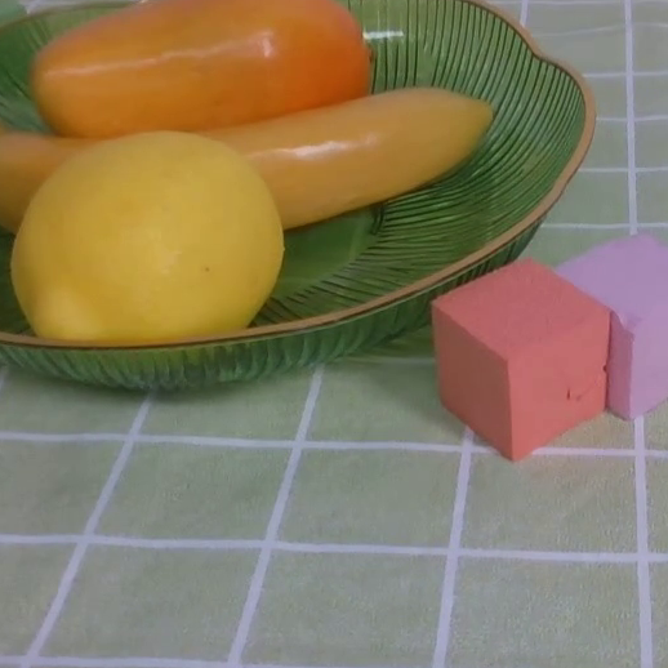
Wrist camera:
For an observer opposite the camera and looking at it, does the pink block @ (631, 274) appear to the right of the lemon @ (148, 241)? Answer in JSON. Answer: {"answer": "no"}
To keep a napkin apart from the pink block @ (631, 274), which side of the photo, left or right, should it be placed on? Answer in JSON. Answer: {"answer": "left"}
